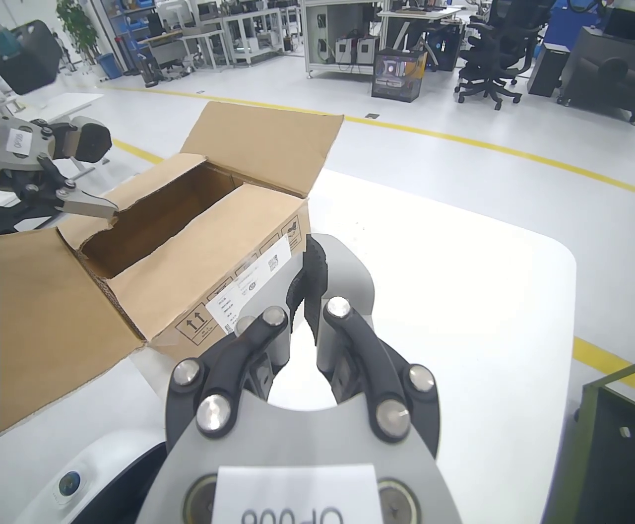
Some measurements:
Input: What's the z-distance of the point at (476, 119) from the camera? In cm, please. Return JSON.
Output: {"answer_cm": 208.9}
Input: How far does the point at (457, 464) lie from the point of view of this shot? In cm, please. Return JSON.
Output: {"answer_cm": 23.8}
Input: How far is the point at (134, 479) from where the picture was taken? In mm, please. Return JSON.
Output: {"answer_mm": 479}
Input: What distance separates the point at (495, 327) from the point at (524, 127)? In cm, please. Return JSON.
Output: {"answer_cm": 261.0}
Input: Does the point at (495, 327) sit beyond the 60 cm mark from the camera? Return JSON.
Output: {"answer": false}
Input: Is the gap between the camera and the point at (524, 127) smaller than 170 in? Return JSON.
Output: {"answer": true}
